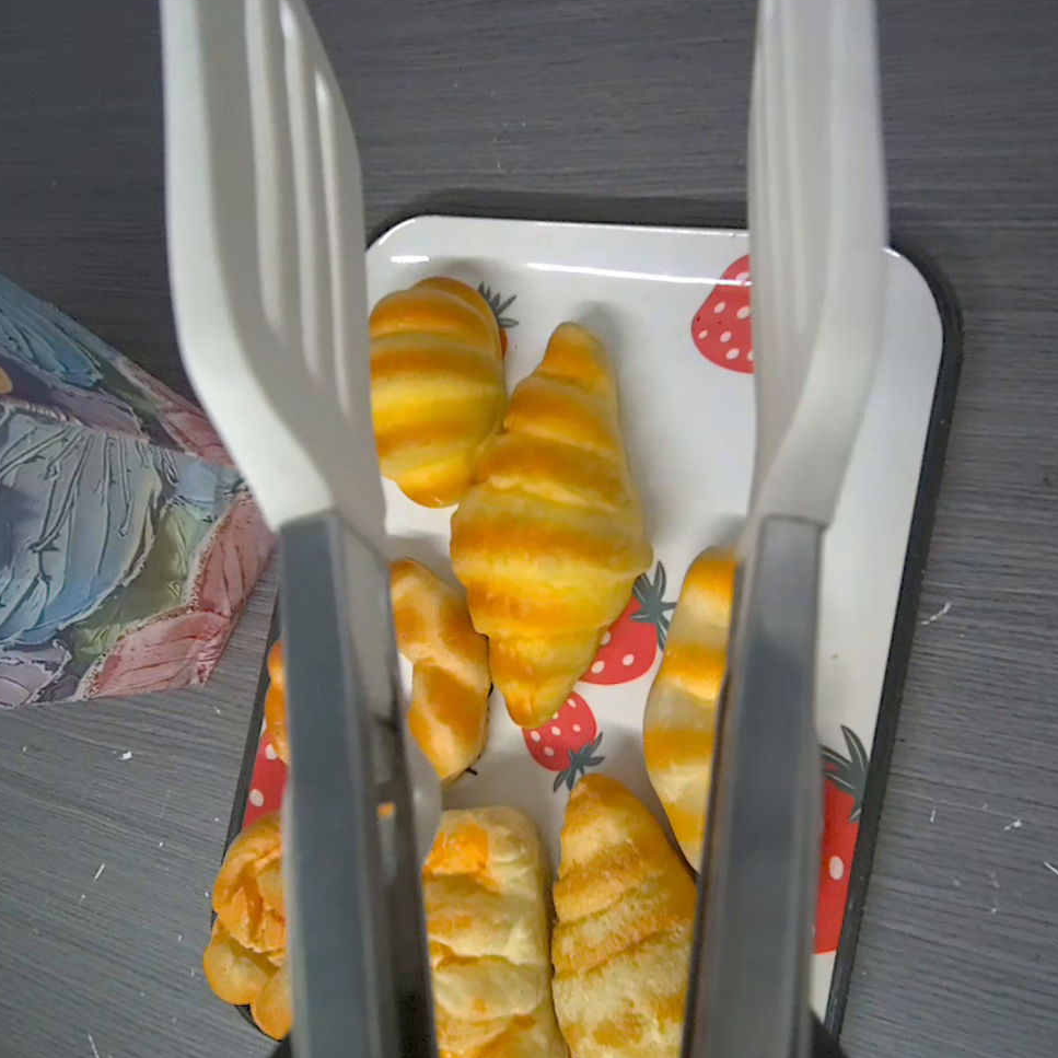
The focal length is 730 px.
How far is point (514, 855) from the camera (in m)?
0.271
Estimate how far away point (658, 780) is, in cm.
26.6
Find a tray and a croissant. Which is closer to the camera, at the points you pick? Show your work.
Tray: at (631, 280), depth ~ 31.4 cm
Croissant: at (551, 549), depth ~ 26.6 cm
Comparison: 26.6 < 31.4
Closer to the camera: croissant
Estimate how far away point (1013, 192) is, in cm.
27.4
